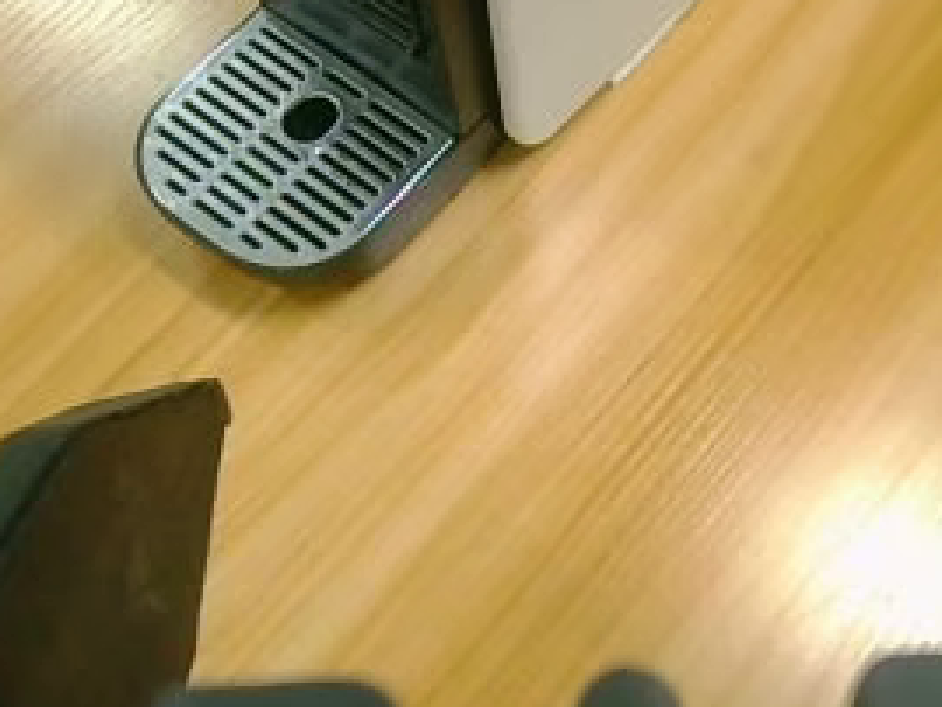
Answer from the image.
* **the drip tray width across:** 8.6 centimeters
